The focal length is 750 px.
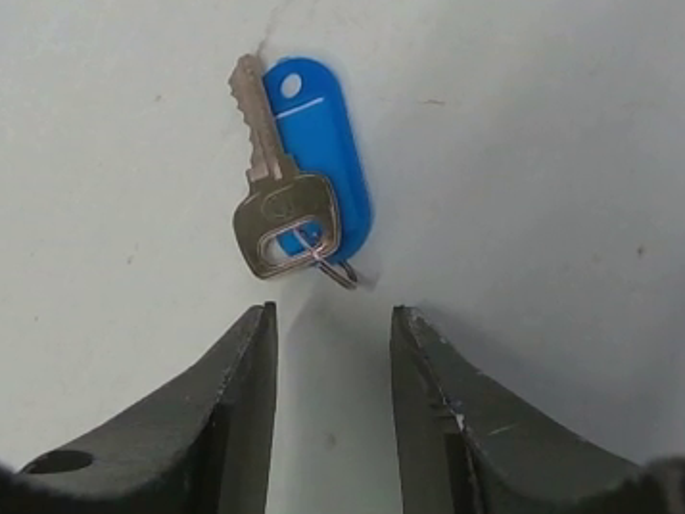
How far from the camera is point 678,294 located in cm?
13.8

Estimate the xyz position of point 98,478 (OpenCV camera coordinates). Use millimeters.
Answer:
(-22, 20, 68)

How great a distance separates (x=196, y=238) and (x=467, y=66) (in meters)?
0.073

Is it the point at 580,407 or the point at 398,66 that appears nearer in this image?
the point at 580,407

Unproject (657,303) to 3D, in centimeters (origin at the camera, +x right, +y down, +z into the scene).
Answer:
(5.8, 0.9, 13.9)

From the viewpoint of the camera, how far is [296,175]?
16.6 cm

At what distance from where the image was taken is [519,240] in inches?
5.90

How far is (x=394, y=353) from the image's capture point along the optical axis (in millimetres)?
139

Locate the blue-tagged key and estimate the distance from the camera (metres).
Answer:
(306, 160), 0.167 metres

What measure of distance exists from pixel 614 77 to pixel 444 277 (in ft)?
0.172

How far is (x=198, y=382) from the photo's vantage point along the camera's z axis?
4.04 inches

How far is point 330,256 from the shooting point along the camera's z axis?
0.526 ft

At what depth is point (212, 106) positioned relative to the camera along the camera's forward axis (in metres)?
0.181

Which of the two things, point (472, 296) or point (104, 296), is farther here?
point (104, 296)

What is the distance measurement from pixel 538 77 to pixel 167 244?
0.302 ft

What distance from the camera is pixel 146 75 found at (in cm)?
19.0

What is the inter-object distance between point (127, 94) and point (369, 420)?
0.338 feet

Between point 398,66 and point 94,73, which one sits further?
point 94,73
